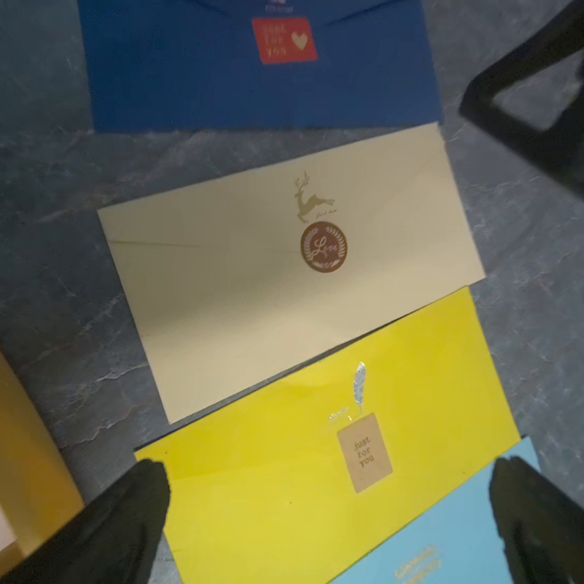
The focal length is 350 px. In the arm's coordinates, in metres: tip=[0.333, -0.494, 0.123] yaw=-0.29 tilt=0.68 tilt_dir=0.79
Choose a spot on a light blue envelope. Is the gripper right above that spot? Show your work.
Light blue envelope: at (447, 548)
Spot straight below the gripper: (258, 394)
Error right in the image ≈ 0.122 m
Error up in the image ≈ -0.099 m
Image right, in the arm's axes = (cos(yaw), sin(yaw)) = (cos(-0.29), sin(-0.29)) = (0.958, -0.286)
Image up, in the arm's axes = (-sin(yaw), cos(yaw)) = (0.286, 0.958)
Move = error right × image right + error up × image up = 0.122 × (0.958, -0.286) + (-0.099) × (0.286, 0.958) = (0.089, -0.130) m
New position = tip + move = (0.333, -0.494) + (0.089, -0.130) = (0.422, -0.624) m
Length of the move = √(0.089² + (-0.130)²) = 0.158 m
Lined up (within 0.02 m)? 0.158 ≥ 0.02, so no
